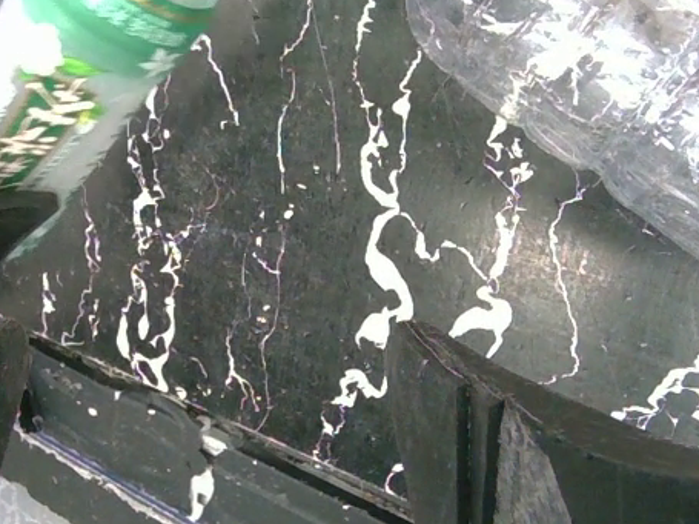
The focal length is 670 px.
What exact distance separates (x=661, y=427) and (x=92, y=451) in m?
0.320

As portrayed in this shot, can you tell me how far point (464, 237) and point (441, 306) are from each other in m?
0.031

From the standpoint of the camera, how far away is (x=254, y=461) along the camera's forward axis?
0.355 metres

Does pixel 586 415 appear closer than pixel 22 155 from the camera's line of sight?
Yes

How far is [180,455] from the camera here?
0.378 meters

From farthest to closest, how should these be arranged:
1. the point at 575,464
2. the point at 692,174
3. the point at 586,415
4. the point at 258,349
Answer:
1. the point at 258,349
2. the point at 692,174
3. the point at 586,415
4. the point at 575,464

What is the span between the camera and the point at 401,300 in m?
0.296

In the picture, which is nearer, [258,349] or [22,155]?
[22,155]

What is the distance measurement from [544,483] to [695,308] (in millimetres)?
195

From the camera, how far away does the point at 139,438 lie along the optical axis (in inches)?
15.36

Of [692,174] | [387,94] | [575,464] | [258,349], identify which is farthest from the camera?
[258,349]

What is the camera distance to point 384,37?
0.272 meters

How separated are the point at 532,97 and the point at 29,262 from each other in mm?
316

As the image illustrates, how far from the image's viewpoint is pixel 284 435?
1.115 feet

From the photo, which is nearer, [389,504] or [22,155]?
[22,155]

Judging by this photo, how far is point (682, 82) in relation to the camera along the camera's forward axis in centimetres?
18.7

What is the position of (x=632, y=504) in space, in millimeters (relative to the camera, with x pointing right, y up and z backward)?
(26, -22, -66)

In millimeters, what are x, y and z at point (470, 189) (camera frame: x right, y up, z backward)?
(46, 28, -272)

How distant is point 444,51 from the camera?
0.217 m

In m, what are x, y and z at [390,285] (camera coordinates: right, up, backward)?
(0.017, -0.010, -0.296)

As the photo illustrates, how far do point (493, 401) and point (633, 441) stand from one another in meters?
0.019

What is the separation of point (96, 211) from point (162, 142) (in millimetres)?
64

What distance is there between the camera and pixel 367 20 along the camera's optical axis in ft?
0.894
